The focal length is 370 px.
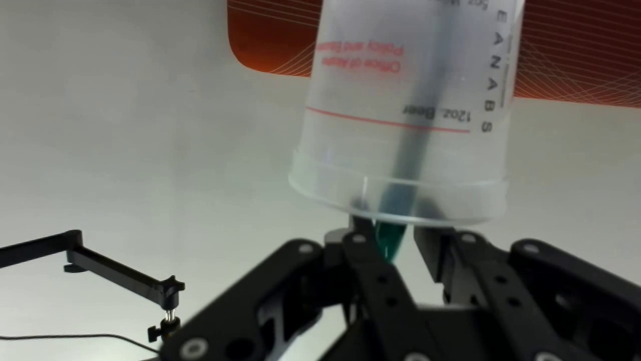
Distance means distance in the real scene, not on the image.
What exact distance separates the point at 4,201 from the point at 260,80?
86.8cm

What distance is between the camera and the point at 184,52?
96.1 centimetres

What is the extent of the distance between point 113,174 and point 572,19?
3.949ft

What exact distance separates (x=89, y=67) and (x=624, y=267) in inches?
63.93

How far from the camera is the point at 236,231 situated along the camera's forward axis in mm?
1109

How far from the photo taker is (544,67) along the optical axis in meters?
0.780

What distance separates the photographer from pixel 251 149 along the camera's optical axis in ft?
3.381

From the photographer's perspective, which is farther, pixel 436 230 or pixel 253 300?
pixel 436 230

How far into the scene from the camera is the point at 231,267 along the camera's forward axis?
3.768 ft

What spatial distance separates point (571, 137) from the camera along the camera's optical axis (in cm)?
98.1

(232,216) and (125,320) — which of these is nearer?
(232,216)

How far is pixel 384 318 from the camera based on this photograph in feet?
0.270

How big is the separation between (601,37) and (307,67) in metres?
0.618

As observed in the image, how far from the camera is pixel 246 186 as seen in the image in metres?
1.063

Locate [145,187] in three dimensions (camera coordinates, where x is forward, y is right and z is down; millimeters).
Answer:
(1080, -522, 18)

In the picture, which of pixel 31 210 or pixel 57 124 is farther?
pixel 31 210

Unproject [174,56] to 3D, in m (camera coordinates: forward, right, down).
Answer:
(0.965, -0.392, -0.329)
